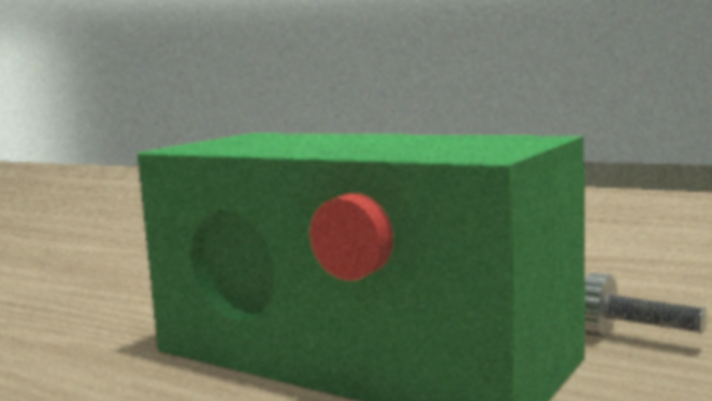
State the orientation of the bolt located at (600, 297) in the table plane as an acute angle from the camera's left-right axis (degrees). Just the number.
36

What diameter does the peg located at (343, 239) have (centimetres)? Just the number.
2.5

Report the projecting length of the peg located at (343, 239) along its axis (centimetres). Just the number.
0.8

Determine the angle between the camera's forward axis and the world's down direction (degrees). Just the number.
79

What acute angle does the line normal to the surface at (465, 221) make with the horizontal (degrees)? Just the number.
0

